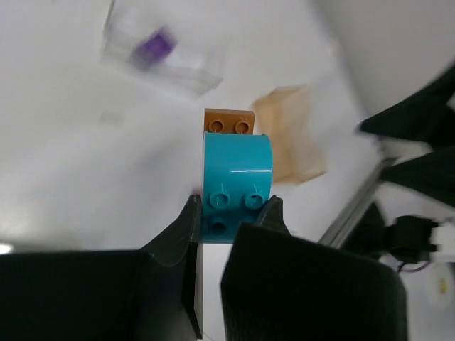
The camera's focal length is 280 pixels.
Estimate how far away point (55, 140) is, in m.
0.335
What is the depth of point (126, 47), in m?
0.401
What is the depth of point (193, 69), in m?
0.460
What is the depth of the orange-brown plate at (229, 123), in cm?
17.9
